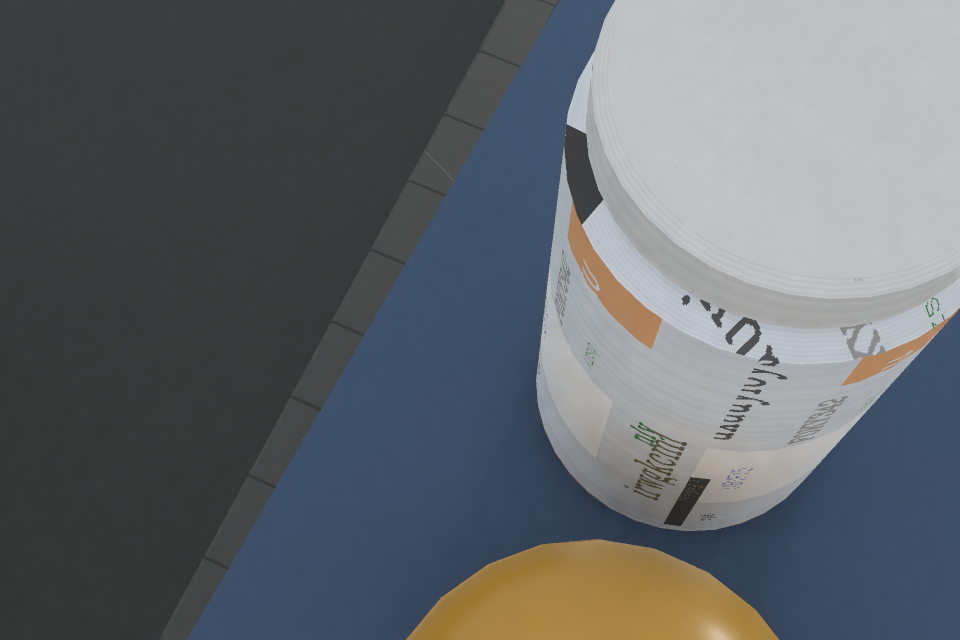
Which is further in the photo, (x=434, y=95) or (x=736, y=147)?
(x=434, y=95)

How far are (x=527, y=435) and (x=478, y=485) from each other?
0.053 feet

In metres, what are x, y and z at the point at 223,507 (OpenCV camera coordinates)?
(-0.246, 0.180, 1.275)

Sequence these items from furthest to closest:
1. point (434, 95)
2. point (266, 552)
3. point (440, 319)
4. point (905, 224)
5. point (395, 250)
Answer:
1. point (434, 95)
2. point (395, 250)
3. point (440, 319)
4. point (266, 552)
5. point (905, 224)

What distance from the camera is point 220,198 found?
54.87 inches

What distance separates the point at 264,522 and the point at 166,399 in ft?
3.44

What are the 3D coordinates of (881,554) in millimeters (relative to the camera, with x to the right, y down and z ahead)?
(89, 52, 296)

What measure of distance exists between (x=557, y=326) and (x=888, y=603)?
0.357 feet

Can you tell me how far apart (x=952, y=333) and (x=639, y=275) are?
15.3 centimetres

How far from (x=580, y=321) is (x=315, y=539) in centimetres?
10.4

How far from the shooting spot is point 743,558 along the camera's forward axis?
0.29 metres

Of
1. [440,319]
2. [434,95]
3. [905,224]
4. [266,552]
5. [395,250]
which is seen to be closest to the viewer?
[905,224]

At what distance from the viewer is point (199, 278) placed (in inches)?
53.58

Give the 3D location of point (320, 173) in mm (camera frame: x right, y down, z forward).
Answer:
(-168, -155, 1404)

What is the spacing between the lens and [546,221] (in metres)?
0.33

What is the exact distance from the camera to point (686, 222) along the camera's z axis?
17.4 centimetres

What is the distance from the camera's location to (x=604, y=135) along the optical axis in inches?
7.11

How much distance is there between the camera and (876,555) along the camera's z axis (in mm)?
296

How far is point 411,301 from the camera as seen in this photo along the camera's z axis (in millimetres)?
318

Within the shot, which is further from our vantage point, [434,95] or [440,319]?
[434,95]

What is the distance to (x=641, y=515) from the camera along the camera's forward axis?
287mm

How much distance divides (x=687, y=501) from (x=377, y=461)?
0.07m

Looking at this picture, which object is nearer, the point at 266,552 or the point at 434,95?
the point at 266,552
